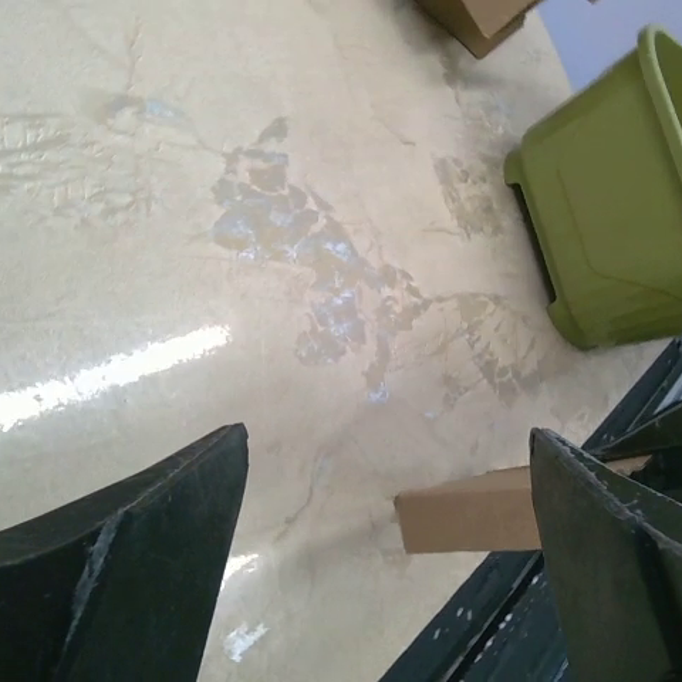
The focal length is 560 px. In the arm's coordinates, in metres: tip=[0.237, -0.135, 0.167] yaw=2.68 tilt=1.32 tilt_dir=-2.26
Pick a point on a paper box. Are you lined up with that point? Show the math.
Paper box: pixel (465, 516)
Spot straight below the gripper: (169, 496)
Gap right in the picture ~ 0.081 m
Gap up in the picture ~ -0.012 m
Picture right, in the arm's axes = (cos(yaw), sin(yaw)) = (cos(2.68), sin(2.68)) = (-0.895, 0.445)
Picture up, in the arm's axes = (-sin(yaw), cos(yaw)) = (-0.445, -0.895)
Move = gap right * picture right + gap up * picture up = 0.081 * (-0.895, 0.445) + (-0.012) * (-0.445, -0.895) = (-0.067, 0.047) m
Target = tip + move = (0.237, -0.135) + (-0.067, 0.047) = (0.170, -0.088) m
Length of the move = sqrt((-0.067)**2 + 0.047**2) = 0.082 m
Lined up (within 0.02 m)? 0.082 >= 0.02, so no
